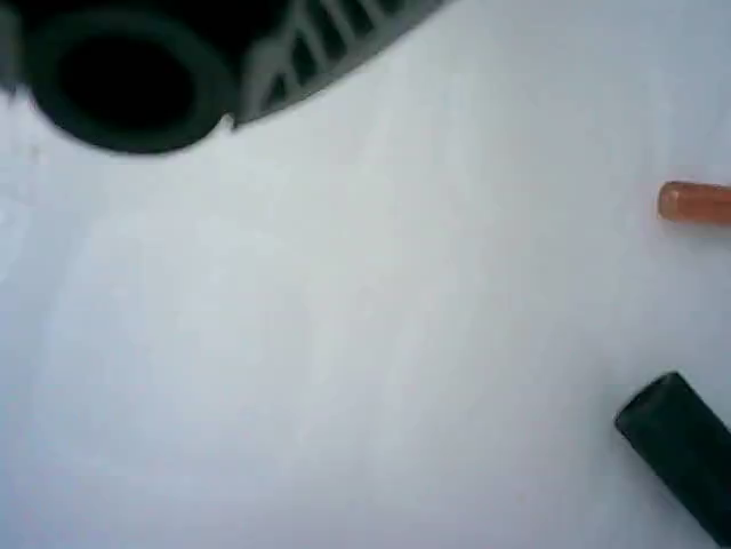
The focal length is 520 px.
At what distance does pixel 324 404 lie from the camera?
26.5 centimetres

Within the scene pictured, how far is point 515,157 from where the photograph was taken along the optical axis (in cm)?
23.4

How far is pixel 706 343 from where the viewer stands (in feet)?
0.808

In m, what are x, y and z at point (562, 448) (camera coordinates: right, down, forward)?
(0.102, 0.091, 0.261)

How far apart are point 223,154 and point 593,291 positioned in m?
0.183

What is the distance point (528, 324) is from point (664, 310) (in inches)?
2.45

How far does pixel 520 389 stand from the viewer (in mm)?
256

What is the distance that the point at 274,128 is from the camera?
0.235m

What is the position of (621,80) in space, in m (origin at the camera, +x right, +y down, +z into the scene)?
(0.113, -0.080, 0.225)

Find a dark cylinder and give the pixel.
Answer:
(680, 439)

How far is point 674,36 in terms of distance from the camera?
0.220 metres

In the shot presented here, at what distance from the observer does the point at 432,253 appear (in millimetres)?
245

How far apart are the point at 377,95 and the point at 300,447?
17.9 centimetres

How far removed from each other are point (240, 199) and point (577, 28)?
0.166m

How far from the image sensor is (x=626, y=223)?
9.31 inches

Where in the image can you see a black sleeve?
(127, 80)
